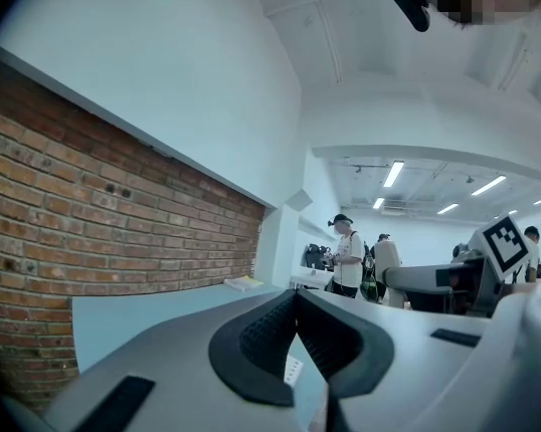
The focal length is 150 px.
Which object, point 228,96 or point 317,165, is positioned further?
point 317,165

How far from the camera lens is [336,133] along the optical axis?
1.349m

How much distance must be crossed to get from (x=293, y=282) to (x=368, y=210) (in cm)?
498.9

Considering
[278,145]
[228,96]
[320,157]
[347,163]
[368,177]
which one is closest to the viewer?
[228,96]

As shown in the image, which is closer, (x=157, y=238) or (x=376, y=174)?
(x=157, y=238)

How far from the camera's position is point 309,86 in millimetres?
1629

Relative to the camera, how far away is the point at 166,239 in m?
0.702

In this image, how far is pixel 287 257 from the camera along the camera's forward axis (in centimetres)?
148.3

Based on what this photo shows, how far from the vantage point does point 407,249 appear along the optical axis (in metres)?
4.111

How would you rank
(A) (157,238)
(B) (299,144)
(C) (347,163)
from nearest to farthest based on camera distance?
(A) (157,238) → (B) (299,144) → (C) (347,163)

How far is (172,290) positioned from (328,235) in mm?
3614

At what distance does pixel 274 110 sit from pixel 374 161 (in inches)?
109.94

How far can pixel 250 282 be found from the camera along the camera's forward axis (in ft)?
3.643

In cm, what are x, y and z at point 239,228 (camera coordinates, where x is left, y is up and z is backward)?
(23.8, -9.7, -117.4)

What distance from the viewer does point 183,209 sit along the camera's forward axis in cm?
77.7

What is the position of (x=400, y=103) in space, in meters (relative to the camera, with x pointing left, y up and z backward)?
(-1.344, 1.224, -1.036)

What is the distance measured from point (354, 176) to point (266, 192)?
3.368 meters

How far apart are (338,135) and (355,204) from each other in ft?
15.086

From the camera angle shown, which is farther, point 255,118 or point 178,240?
point 255,118

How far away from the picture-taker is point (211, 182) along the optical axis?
36.26 inches

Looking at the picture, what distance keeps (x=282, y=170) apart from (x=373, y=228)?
5.191 m

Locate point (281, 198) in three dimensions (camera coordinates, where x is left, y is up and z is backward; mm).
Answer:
(-96, 164, -1394)

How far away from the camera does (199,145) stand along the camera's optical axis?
0.671 meters
